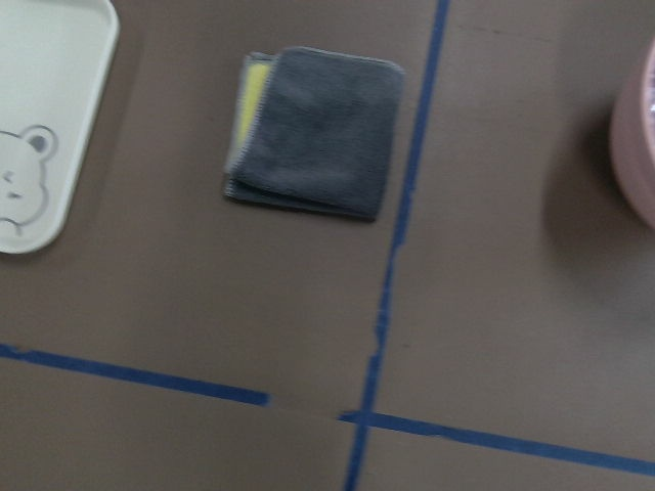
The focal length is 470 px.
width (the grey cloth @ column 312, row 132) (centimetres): 12.6
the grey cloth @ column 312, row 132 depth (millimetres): 367
